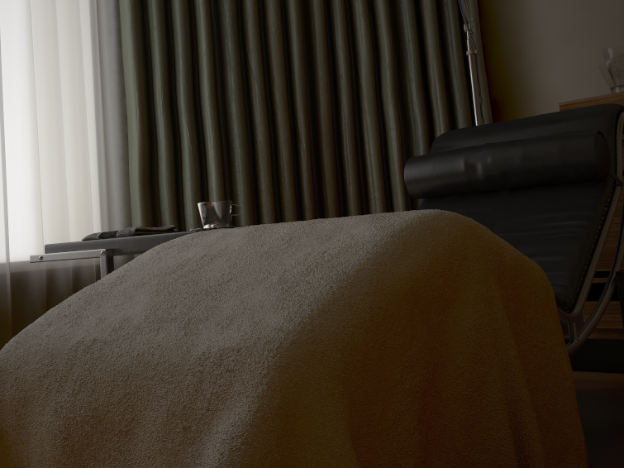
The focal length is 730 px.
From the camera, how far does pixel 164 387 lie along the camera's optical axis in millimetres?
892

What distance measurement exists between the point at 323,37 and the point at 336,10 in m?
0.14

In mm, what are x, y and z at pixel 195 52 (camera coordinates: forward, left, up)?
(2960, 483, 751)

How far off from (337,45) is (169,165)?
34.4 inches

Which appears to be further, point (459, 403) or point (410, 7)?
point (410, 7)

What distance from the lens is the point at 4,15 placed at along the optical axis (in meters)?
2.55

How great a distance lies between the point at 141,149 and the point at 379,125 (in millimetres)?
1008

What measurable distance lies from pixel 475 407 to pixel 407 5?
90.7 inches

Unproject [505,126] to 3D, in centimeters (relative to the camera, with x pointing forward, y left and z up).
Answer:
(222, -59, 33)

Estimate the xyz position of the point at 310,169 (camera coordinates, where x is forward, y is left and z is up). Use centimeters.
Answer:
(298, 1, 26)

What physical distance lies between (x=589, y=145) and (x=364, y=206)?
4.40 ft

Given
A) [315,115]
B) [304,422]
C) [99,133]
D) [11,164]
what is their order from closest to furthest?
[304,422] < [11,164] < [99,133] < [315,115]

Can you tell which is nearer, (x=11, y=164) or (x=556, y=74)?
(x=11, y=164)

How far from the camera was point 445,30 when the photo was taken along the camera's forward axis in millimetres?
3069

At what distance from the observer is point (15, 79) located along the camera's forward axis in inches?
101

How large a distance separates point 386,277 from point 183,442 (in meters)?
0.33

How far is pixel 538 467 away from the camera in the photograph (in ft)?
3.74

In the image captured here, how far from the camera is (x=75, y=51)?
276cm

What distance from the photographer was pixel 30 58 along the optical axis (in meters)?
2.58

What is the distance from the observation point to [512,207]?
79.2 inches

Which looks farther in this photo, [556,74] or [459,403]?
[556,74]

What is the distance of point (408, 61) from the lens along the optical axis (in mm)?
3046

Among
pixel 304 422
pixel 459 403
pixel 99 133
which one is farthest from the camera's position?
pixel 99 133
